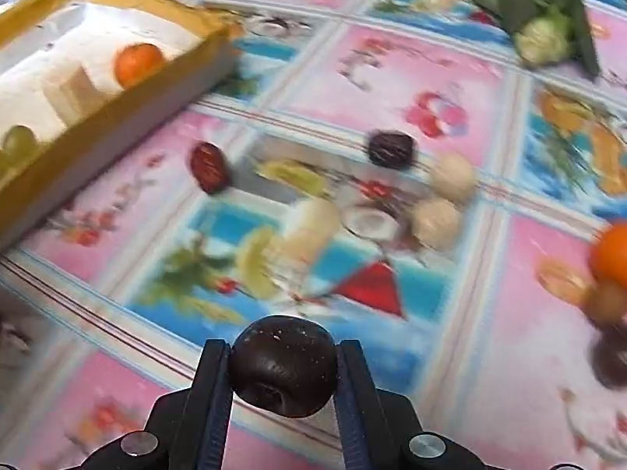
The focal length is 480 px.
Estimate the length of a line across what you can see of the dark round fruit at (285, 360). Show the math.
Physical size ~ 2.5 cm
Edge pixels: (269, 411), (299, 319)
Size in pixels = sqrt((299 - 269)**2 + (411 - 319)**2) = 97 px
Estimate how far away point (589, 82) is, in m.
0.303
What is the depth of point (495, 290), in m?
0.196
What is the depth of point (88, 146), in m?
0.233
